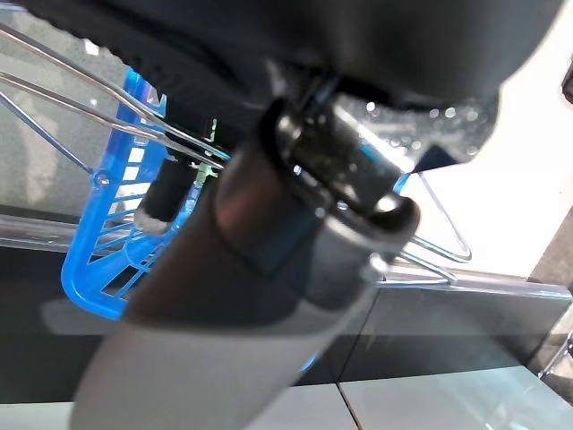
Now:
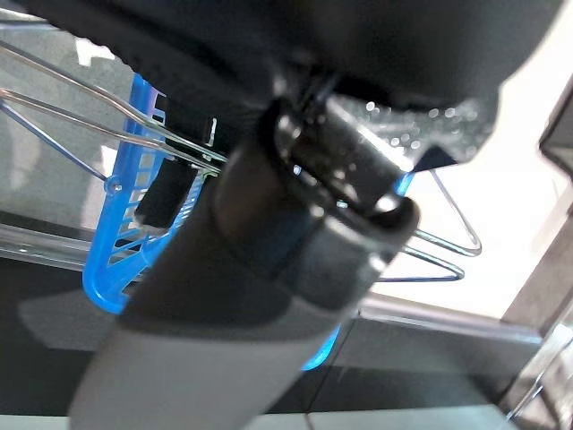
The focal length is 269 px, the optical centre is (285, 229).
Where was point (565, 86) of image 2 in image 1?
out of view
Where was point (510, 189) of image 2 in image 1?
[532, 142]
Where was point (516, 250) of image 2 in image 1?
[540, 207]
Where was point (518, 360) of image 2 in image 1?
[548, 318]
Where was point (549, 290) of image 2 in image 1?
out of view
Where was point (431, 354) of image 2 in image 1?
[458, 318]
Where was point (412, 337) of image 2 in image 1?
[438, 302]
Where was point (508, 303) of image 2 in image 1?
[536, 261]
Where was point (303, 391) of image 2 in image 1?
[333, 361]
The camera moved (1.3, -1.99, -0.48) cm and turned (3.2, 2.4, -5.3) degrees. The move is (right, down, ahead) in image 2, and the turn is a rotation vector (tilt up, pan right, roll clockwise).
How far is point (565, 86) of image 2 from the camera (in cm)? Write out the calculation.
Same point in image 1: out of view, so can't triangulate
Depth ≈ 73.2 cm
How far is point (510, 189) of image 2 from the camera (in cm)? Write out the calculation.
Same point in image 1: (532, 142)
Lens distortion: small
With the camera's turn undone = (532, 142) rotated by (-3.2, -2.4, 5.3) degrees = (515, 182)
Shift in y = 182 − 189 = -7 px, too small to triangulate
Depth ≈ 80.7 cm
